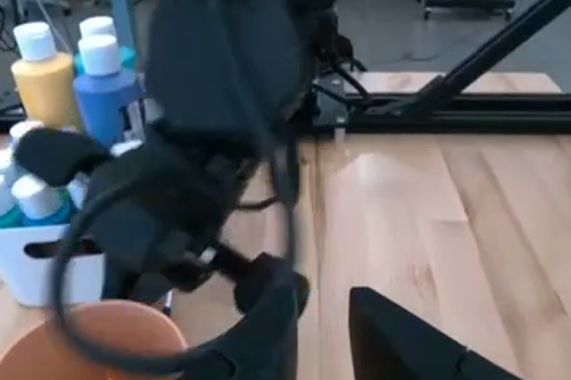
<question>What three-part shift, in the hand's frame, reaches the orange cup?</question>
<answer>0.106 meters to the left, 0.075 meters down, 0.077 meters forward.</answer>
